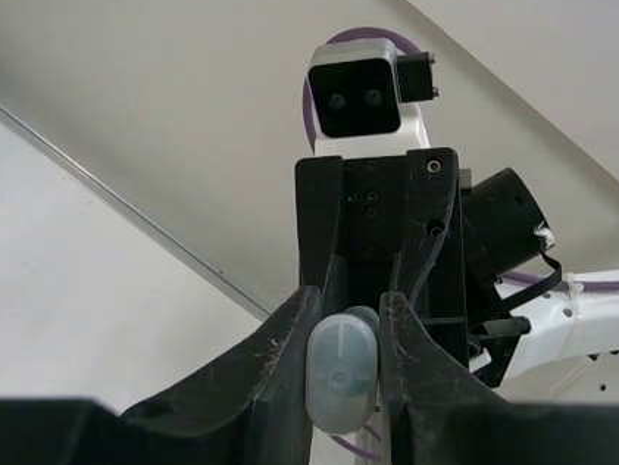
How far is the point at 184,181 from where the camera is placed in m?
0.822

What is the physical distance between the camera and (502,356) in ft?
1.191

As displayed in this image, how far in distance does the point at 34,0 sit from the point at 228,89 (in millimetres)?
251

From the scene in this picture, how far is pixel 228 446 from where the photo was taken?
5.5 centimetres

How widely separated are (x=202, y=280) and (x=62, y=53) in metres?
0.337

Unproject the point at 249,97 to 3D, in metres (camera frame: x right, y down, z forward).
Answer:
(-0.077, -0.177, 0.768)

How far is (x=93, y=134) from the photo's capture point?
0.801 meters

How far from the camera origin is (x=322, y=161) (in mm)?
263

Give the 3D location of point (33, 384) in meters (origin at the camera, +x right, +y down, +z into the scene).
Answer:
(-0.217, 0.120, 0.474)

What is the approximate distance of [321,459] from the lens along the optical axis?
648 millimetres

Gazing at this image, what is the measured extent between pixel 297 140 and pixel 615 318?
49.8cm

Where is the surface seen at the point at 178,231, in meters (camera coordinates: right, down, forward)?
(-0.184, -0.001, 0.843)

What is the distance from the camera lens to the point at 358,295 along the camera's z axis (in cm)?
25.4

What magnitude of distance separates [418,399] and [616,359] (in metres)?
0.519

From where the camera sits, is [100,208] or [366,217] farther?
[100,208]

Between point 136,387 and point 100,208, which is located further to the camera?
point 100,208

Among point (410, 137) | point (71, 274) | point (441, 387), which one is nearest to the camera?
point (441, 387)

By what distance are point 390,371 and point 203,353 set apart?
57.4cm

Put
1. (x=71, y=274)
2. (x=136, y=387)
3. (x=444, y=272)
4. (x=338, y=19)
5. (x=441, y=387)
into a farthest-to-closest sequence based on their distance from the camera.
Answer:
(x=338, y=19) → (x=71, y=274) → (x=136, y=387) → (x=444, y=272) → (x=441, y=387)

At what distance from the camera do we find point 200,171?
814mm

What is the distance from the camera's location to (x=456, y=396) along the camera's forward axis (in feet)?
0.258

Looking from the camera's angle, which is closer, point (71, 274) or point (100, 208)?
point (71, 274)

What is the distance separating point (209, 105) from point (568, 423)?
2.552 ft
